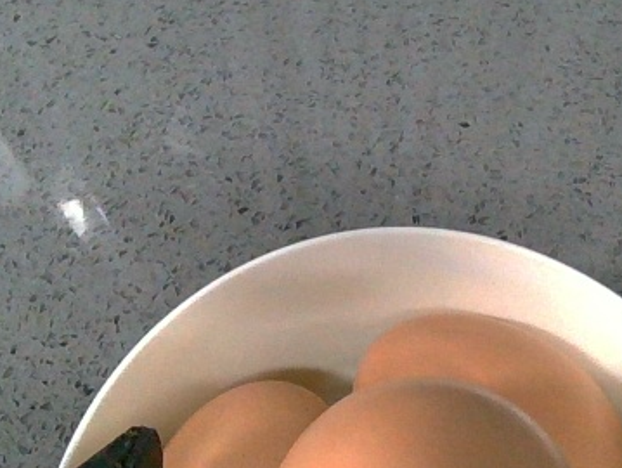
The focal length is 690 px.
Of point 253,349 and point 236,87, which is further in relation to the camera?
point 236,87

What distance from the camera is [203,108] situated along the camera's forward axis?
226 millimetres

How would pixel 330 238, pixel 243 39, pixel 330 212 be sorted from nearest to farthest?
pixel 330 238, pixel 330 212, pixel 243 39

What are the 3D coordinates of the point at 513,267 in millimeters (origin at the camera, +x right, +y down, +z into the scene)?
(39, 6, 129)

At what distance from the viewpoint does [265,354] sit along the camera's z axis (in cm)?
13.5

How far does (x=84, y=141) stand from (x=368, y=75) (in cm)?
9.2

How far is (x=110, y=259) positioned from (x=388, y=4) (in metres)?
0.133

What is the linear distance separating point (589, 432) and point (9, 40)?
0.227 meters

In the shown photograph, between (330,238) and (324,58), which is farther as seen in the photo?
(324,58)

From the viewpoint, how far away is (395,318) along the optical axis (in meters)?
0.137

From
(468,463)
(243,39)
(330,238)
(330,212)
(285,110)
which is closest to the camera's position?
(468,463)

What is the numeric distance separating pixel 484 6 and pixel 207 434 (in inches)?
7.46

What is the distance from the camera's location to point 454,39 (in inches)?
9.39

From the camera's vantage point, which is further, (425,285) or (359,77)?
(359,77)

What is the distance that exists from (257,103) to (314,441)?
0.152m

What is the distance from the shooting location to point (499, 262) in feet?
0.425

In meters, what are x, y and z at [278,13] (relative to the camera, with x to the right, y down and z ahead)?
(-0.011, -0.077, 0.251)

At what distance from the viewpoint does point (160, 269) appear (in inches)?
7.55

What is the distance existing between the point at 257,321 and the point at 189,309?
1.4 centimetres

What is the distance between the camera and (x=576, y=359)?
0.126 m

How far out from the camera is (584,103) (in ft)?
0.712

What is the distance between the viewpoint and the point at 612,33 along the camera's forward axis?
236mm

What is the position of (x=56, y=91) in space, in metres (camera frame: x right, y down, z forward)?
(-0.082, -0.046, 0.235)
